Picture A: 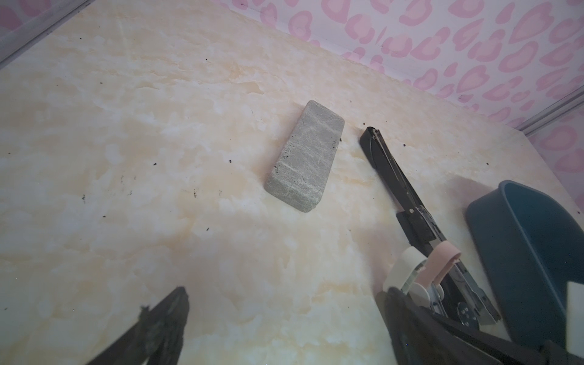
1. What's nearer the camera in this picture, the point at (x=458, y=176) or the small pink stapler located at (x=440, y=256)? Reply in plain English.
The small pink stapler located at (x=440, y=256), by the look of it.
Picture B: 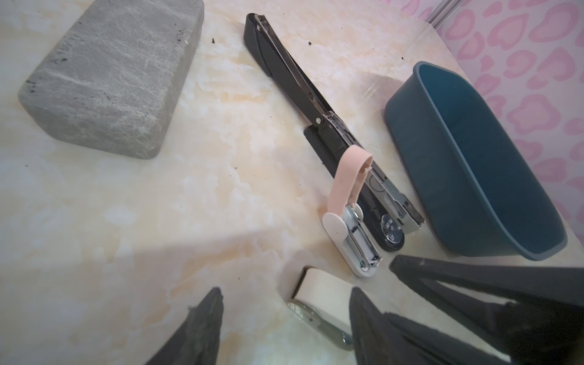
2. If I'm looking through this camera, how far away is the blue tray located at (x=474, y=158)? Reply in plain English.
Its depth is about 32.3 centimetres.
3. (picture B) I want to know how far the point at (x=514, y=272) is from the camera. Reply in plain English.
The camera is 9.5 centimetres from the point at (x=514, y=272).
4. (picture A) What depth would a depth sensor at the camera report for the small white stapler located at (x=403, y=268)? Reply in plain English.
Estimated at 19.7 centimetres.
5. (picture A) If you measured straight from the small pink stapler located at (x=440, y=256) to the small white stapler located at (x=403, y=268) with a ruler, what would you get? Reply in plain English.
I get 4.9 centimetres.
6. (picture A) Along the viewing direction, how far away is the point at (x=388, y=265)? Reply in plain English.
Somewhere near 25.9 centimetres.
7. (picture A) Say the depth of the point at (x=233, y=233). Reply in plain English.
Close to 21.7 centimetres.
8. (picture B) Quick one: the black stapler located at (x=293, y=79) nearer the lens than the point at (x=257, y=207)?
No
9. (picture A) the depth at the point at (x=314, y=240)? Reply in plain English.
About 24.2 centimetres.
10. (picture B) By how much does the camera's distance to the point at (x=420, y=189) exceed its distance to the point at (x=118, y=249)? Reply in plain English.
Roughly 13.3 centimetres farther from the camera.
